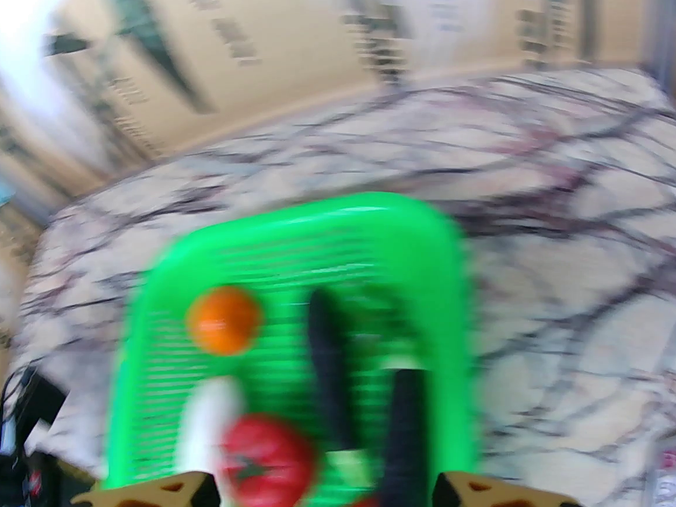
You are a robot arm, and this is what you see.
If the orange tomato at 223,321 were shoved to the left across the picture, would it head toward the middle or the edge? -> The edge.
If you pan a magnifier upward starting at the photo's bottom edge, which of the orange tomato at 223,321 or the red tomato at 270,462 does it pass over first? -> The red tomato.
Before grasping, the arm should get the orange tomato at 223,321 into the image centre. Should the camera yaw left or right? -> Left.
